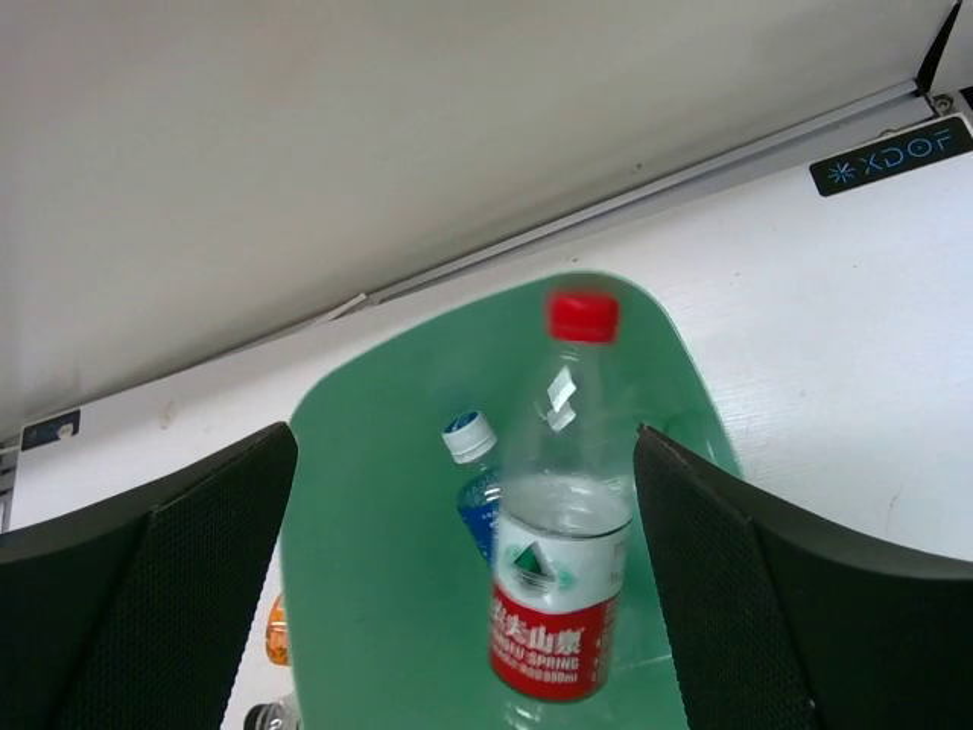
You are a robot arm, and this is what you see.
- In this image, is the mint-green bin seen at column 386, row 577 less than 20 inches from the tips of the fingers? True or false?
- true
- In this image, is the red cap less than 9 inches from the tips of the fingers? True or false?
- true
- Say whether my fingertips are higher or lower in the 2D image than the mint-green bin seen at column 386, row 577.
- higher
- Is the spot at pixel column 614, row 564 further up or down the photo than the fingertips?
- down
